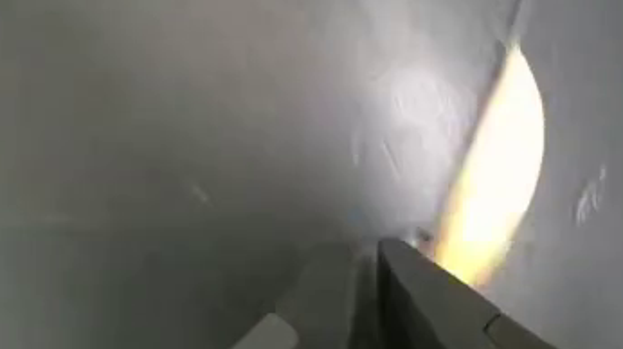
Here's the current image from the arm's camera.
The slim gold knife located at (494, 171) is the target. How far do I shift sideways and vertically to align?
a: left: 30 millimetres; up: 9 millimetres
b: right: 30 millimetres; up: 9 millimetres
b
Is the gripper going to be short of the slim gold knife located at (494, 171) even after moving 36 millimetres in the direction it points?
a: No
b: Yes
a
